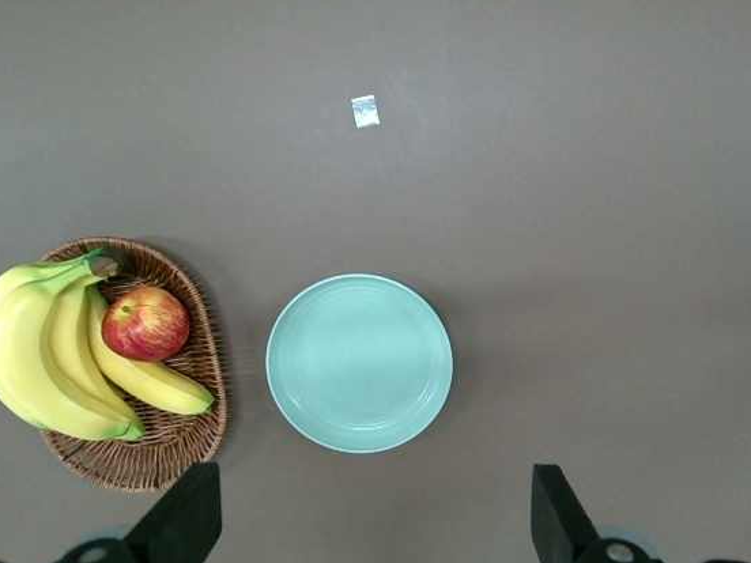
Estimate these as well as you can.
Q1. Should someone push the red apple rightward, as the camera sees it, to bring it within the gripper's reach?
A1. Yes.

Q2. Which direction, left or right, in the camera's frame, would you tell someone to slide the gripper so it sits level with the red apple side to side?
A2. Left.

